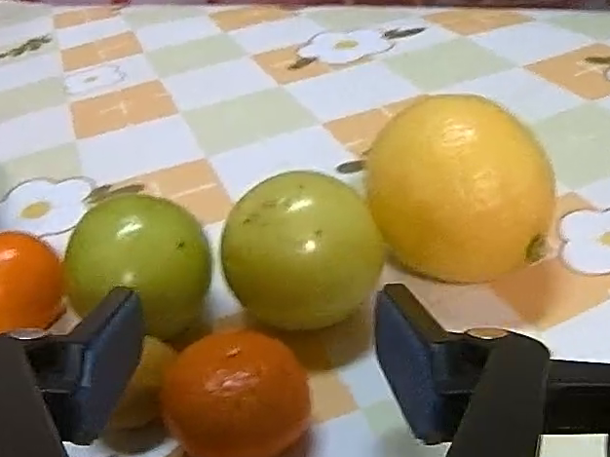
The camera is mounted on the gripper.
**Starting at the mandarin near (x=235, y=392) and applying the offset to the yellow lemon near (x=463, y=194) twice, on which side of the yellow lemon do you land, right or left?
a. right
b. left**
a.

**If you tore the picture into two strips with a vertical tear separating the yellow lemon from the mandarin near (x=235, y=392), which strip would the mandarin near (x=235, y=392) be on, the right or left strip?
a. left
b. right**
a.

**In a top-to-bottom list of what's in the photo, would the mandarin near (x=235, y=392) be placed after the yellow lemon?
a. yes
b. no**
a.

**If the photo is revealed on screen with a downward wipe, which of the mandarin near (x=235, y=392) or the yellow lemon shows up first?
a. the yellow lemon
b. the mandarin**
a.

